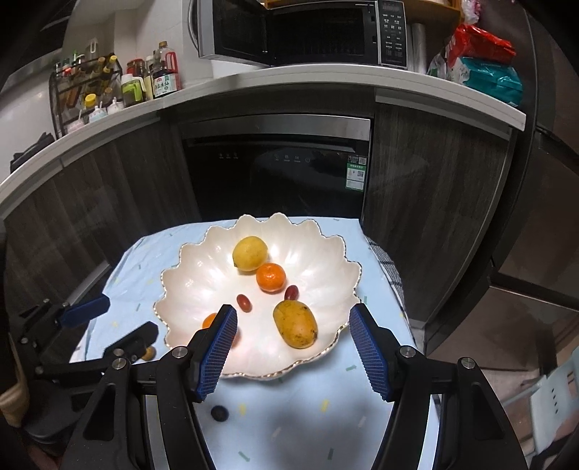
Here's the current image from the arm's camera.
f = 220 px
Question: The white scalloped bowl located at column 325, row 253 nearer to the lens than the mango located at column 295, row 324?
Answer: No

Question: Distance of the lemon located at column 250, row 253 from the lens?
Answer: 34.1 cm

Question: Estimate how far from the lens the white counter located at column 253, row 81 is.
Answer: 38.3 cm

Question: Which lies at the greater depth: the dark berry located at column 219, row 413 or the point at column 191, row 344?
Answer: The dark berry located at column 219, row 413

